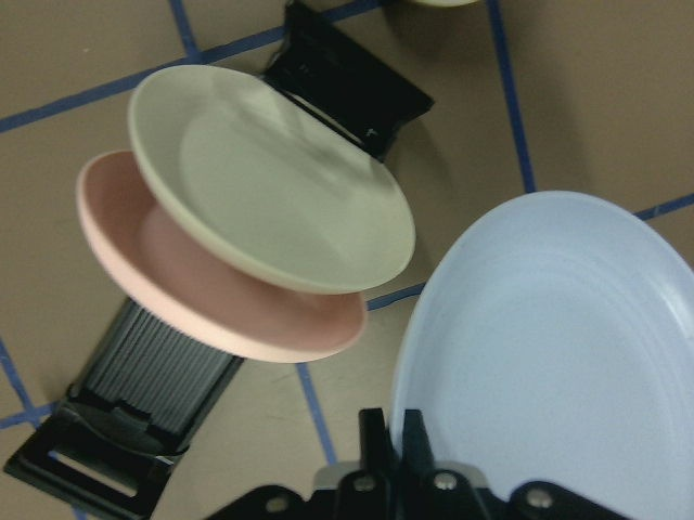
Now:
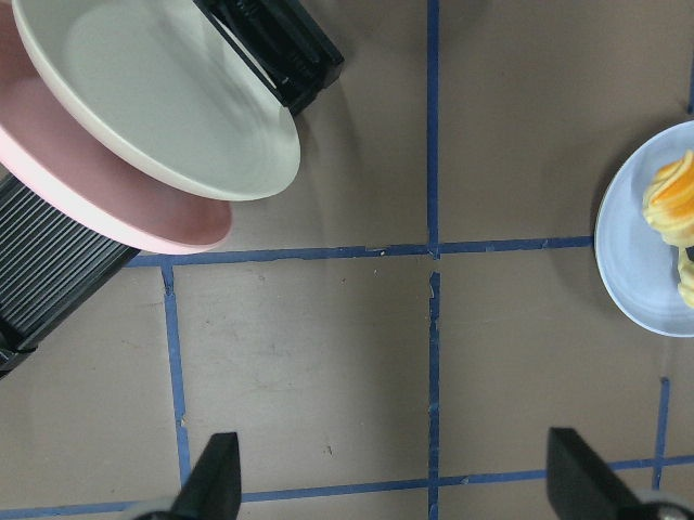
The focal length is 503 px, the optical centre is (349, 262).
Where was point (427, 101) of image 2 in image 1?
[507, 106]
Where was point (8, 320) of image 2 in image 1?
[160, 425]
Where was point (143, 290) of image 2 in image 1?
[274, 365]
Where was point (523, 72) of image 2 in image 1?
[599, 47]
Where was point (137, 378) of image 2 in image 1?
[288, 446]
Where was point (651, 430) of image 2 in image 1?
out of view
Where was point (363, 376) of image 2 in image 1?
hidden
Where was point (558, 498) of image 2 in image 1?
on the gripper
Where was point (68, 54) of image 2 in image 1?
[191, 192]
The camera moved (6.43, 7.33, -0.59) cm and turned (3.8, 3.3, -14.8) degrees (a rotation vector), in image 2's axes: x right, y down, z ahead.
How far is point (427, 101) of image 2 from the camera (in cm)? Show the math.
Same point in image 1: (507, 106)
Lens distortion: small
With the camera's turn undone = (507, 106) rotated by (-3.8, -3.3, 14.8) degrees = (503, 184)
Shift in y = 184 - 101 = 83 px
Pixels from centre = 184 - 262 = -78 px
Depth = (focal length * move down - pixels from centre * move ahead) / shift = (503 * 7.33 - (-78) * (-0.59)) / 83 = (3686.99 - 46.02) / 83 = 3640.97 / 83 = 43.9 cm
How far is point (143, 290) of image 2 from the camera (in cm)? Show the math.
Same point in image 1: (274, 365)
Lens distortion: small
With the camera's turn undone = (274, 365) rotated by (-3.8, -3.3, 14.8) degrees = (214, 374)
Shift in y = 374 - 290 = 84 px
Pixels from centre = 374 - 262 = 112 px
Depth = (focal length * move down - pixels from centre * move ahead) / shift = (503 * 7.33 - 112 * (-0.59)) / 84 = (3686.99 - (-66.08)) / 84 = 3753.07 / 84 = 44.7 cm
